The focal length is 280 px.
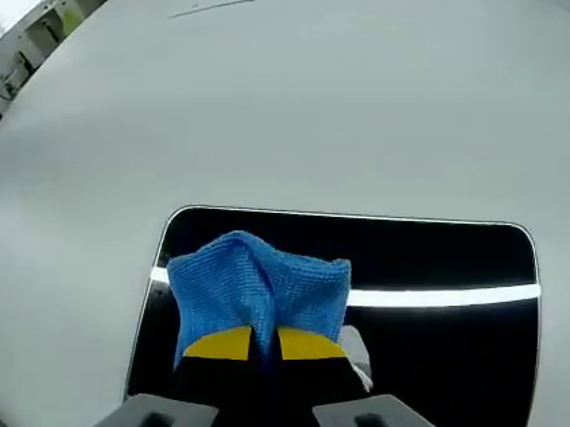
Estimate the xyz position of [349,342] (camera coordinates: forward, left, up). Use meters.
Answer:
(0.126, -0.033, -0.062)

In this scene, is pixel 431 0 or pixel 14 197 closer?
pixel 14 197

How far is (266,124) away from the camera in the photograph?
8.02 inches

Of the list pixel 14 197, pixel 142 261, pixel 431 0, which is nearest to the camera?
pixel 142 261

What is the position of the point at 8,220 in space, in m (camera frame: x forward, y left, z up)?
(0.213, 0.319, -0.012)

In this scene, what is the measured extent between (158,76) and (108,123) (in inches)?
3.06

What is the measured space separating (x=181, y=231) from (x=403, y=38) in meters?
0.281

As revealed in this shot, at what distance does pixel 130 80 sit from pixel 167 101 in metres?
0.100

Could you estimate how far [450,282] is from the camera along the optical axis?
5.08 inches

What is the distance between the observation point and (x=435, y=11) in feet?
0.870

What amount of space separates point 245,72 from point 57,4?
4.338 meters

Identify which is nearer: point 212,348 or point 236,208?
point 212,348

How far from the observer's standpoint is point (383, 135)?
7.22 inches

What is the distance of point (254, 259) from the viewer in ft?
0.369

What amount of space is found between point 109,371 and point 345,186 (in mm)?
190

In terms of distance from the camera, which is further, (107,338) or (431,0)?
(431,0)

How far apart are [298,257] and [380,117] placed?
0.445ft

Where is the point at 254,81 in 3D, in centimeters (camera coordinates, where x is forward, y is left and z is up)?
(23.1, 2.5, 11.7)

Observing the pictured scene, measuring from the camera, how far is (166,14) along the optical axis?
0.370 meters

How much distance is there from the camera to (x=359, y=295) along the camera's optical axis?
0.136 meters

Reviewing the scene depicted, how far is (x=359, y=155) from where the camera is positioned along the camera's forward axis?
0.586ft

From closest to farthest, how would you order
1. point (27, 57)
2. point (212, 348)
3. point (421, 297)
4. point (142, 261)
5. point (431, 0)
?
point (212, 348) < point (421, 297) < point (142, 261) < point (431, 0) < point (27, 57)

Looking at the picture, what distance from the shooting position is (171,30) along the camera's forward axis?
32.5 cm
